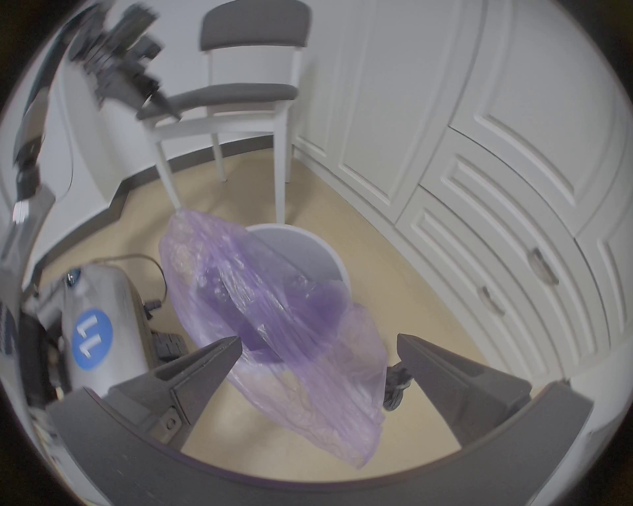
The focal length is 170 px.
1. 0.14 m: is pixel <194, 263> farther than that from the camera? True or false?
true
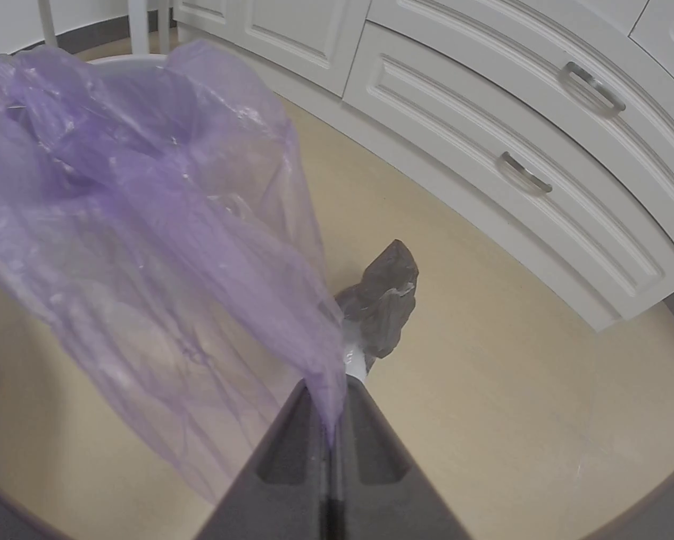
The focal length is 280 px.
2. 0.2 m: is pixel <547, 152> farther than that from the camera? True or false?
true
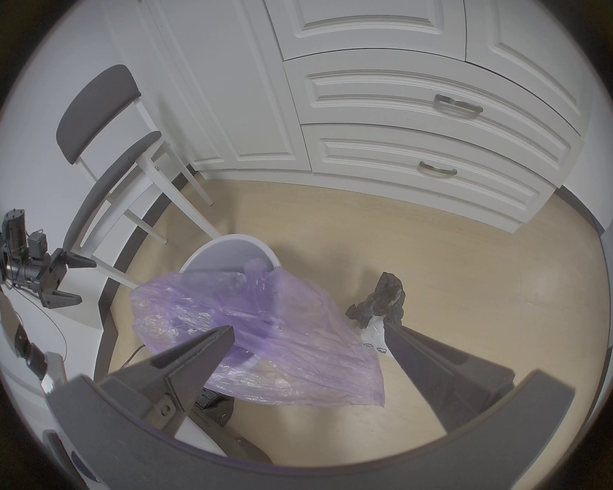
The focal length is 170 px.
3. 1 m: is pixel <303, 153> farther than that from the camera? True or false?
false
